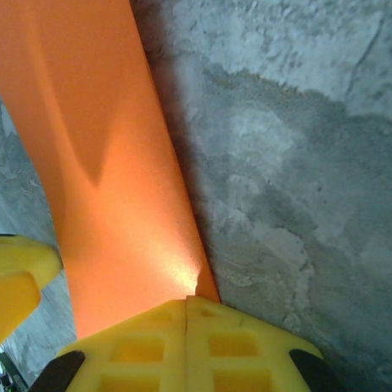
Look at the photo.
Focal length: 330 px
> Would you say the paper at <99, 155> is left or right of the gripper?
It's left for the paper at <99, 155>.
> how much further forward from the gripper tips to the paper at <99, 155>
Something like 0.032 metres.
